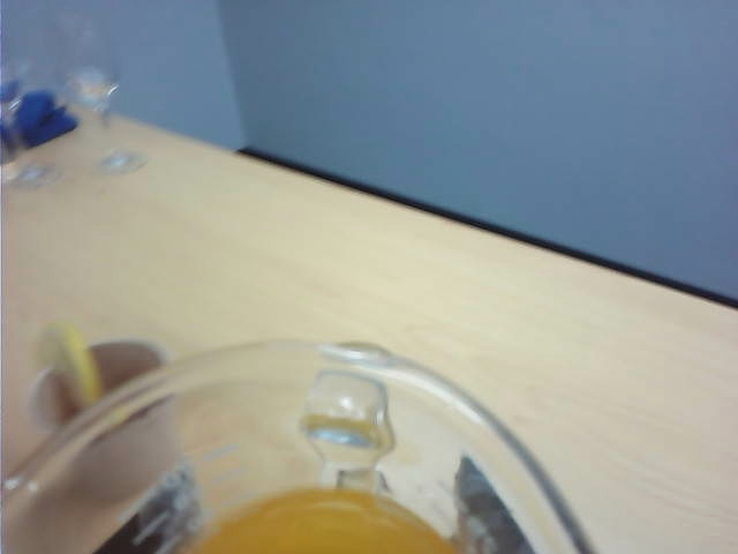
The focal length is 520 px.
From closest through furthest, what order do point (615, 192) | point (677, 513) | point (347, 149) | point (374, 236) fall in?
point (677, 513), point (374, 236), point (615, 192), point (347, 149)

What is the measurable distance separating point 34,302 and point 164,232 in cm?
15.6

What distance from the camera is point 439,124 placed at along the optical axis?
179.1cm

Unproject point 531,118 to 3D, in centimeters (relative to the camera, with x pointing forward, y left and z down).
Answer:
(156.8, -46.3, -46.8)

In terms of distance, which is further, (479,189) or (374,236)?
(479,189)

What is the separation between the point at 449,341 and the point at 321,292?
140mm

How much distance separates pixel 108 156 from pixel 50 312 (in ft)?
1.285

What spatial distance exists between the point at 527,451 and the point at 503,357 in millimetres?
95

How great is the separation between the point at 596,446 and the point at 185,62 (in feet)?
7.630

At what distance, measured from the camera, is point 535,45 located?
4.726 feet

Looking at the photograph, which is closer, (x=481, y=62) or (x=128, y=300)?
(x=128, y=300)

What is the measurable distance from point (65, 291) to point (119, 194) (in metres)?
0.217

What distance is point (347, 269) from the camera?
21.71 inches

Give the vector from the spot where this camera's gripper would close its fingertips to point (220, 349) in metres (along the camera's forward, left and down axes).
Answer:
(0.362, 0.126, 0.027)

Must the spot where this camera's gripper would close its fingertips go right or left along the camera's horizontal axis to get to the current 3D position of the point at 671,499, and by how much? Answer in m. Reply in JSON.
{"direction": "right", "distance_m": 0.198}

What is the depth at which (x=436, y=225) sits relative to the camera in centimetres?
62.0

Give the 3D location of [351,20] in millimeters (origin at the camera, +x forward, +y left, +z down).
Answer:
(1809, 84, -876)

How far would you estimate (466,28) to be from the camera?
1553mm

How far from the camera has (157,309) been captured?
50.6cm

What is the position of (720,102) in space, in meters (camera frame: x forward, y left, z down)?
(1.248, -0.818, -0.411)

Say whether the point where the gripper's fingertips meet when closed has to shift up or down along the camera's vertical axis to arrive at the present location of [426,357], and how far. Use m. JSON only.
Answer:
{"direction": "down", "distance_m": 0.032}

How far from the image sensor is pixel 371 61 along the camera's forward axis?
1843 millimetres

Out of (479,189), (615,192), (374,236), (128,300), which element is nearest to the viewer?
(128,300)

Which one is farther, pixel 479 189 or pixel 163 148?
pixel 479 189

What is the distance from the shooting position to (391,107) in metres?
1.897

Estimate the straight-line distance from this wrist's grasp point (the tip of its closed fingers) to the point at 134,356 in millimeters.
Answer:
276

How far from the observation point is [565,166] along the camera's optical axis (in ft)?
5.204
